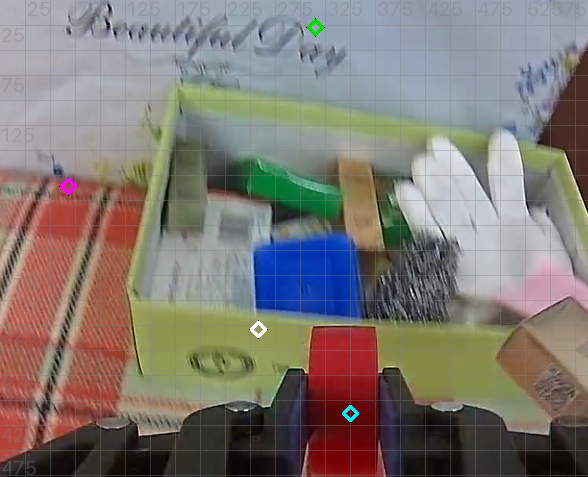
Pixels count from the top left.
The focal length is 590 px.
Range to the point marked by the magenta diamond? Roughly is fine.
about 404 mm
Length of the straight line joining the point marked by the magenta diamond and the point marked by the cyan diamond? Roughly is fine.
about 338 mm
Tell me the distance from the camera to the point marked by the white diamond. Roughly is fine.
about 272 mm
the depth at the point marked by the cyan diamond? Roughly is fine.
about 128 mm
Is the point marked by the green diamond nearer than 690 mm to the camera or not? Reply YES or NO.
YES
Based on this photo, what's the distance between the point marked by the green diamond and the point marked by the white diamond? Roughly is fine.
about 178 mm
